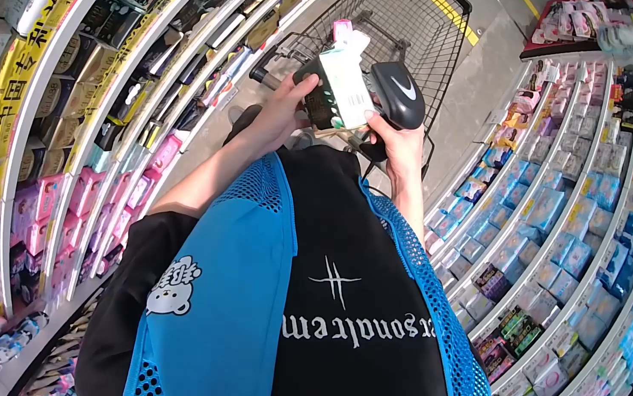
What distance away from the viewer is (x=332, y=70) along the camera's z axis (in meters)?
0.339

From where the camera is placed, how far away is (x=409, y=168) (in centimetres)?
36.3

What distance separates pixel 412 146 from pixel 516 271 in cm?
96.3

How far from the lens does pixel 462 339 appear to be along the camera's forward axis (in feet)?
0.747

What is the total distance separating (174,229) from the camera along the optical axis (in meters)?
0.273

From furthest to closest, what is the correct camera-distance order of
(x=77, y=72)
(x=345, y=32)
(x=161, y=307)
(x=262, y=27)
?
1. (x=262, y=27)
2. (x=345, y=32)
3. (x=77, y=72)
4. (x=161, y=307)

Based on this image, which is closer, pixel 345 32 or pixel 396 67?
pixel 396 67

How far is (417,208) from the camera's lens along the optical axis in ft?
1.267

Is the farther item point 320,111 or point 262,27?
point 262,27

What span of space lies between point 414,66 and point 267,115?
34.35 inches

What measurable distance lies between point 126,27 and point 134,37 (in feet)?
0.135

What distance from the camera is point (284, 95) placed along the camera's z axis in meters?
0.362

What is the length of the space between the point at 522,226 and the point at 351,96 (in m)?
1.067

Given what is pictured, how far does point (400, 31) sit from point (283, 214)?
105.1 centimetres

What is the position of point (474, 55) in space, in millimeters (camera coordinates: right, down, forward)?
(1143, -1002, 1430)

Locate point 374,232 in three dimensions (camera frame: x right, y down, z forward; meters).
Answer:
(0.070, 0.041, 0.311)

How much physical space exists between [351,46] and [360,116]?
0.558m

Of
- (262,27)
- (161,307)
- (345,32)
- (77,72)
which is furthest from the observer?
(262,27)

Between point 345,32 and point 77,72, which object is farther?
point 345,32

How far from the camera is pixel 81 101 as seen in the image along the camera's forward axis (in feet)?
1.196

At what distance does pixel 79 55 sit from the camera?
0.956 feet

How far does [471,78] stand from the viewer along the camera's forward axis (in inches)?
57.91

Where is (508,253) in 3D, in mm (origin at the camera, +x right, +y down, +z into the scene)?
(844, 228, 911)
